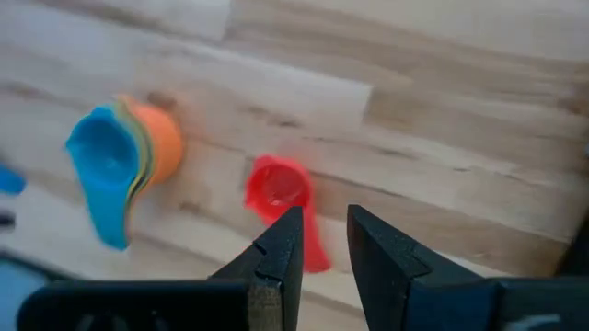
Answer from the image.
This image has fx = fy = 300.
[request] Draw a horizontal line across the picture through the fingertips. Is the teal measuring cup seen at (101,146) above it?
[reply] Yes.
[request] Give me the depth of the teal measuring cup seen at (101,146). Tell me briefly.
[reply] 26.8 cm.
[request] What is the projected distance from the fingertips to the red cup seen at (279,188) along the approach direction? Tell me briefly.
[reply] 17.3 cm ahead.
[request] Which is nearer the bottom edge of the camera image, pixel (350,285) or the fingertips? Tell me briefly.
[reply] Pixel (350,285) is nearer the bottom of the camera image than the fingertips.
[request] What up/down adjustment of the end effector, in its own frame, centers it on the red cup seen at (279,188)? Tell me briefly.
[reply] It's 6.8 cm down.
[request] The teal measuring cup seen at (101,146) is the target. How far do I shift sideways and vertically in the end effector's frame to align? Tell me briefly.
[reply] Move 19.1 cm left and 2.2 cm down.
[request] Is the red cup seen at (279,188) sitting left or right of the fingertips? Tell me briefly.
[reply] Left for the red cup seen at (279,188).
